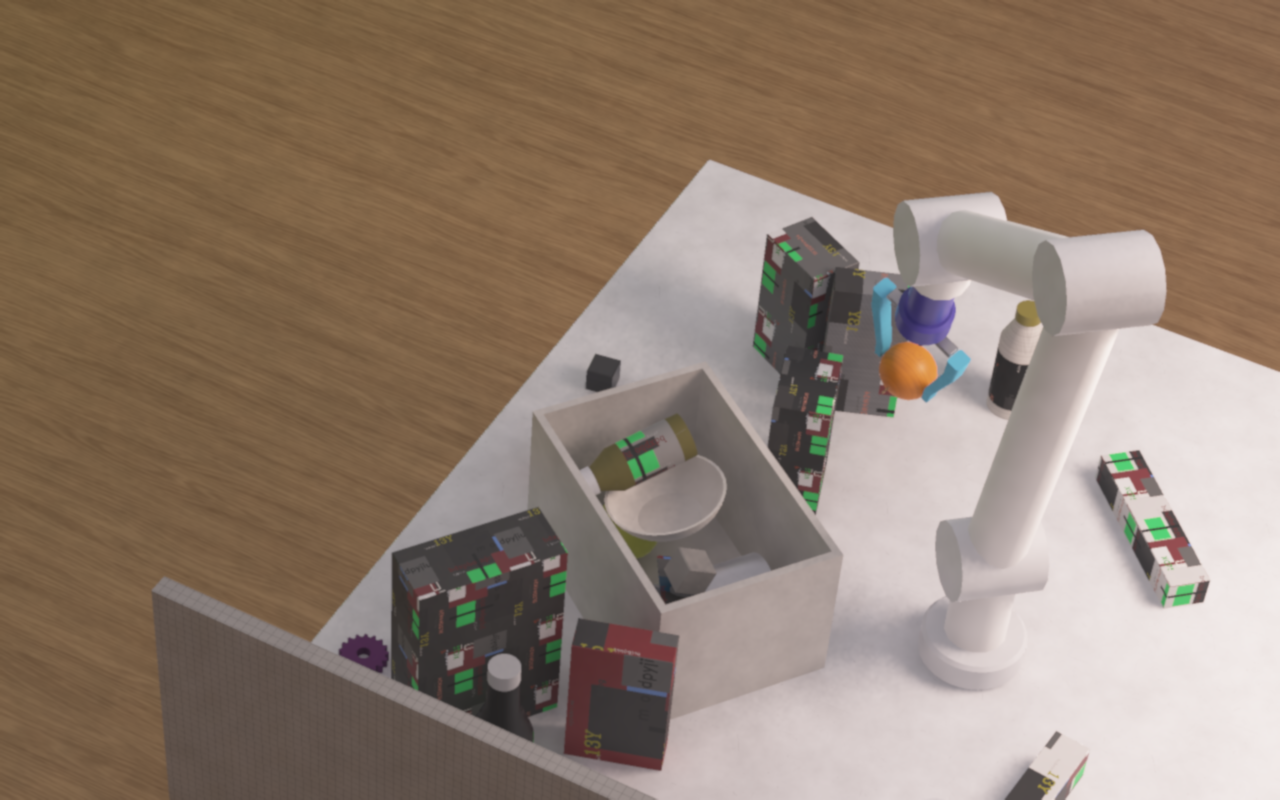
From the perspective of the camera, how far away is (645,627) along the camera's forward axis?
2682mm

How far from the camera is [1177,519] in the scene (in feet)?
9.70

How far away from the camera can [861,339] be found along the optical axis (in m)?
3.02

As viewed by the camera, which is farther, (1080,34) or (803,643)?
(1080,34)

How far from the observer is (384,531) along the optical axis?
3.94 metres

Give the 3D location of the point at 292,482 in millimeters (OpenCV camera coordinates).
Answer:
(-505, 120, 3997)

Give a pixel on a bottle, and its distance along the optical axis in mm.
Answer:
[641,456], 2799 mm

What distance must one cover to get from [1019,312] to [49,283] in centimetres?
183.5

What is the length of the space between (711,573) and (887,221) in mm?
1879

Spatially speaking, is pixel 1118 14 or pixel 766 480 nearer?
pixel 766 480

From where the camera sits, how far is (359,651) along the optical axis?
2786mm

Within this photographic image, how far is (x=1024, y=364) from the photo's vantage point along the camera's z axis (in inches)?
119.80

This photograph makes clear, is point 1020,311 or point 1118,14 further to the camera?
point 1118,14

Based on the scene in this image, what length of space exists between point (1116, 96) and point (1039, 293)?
248.4 cm

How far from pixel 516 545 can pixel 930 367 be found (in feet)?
1.88

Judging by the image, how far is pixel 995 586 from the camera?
8.909ft

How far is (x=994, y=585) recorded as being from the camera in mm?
2714

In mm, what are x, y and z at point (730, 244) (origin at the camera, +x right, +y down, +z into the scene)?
(108, -186, 3293)
